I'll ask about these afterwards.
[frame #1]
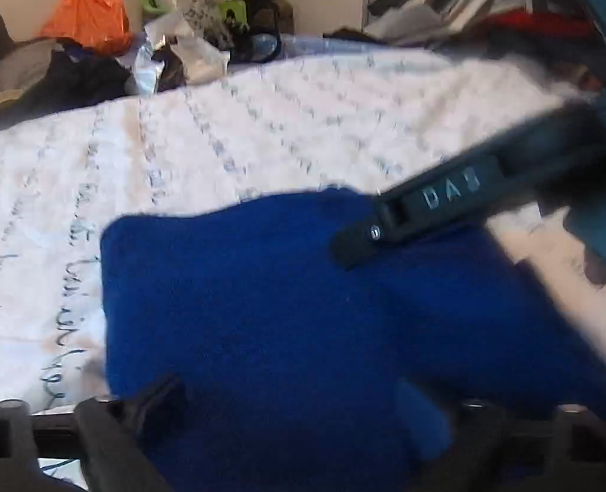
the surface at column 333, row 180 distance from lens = 14.4 inches
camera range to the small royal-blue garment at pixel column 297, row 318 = 7.3 inches
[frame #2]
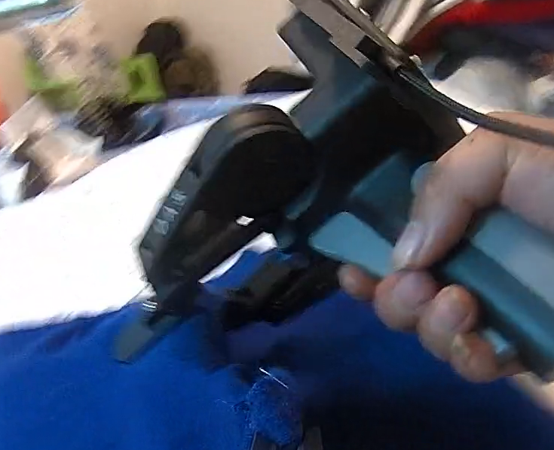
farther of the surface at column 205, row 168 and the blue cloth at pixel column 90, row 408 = the blue cloth at pixel column 90, row 408
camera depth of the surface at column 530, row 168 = 6.9 inches
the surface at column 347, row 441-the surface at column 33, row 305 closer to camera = the surface at column 347, row 441
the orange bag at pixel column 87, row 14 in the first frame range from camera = 46.6 inches
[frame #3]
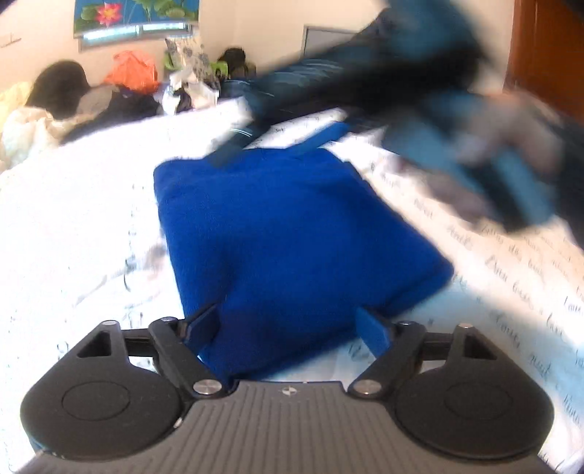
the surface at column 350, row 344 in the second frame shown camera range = 12.0 inches
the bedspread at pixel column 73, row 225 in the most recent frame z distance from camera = 9.1 inches
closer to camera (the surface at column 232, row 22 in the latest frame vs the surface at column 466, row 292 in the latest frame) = the surface at column 466, row 292 in the latest frame
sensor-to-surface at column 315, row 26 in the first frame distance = 99.7 inches
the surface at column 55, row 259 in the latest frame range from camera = 7.5 inches
